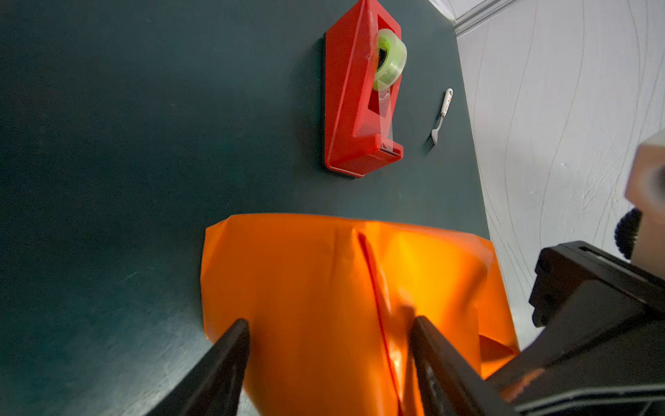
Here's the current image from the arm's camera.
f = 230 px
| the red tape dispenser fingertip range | 7 inches |
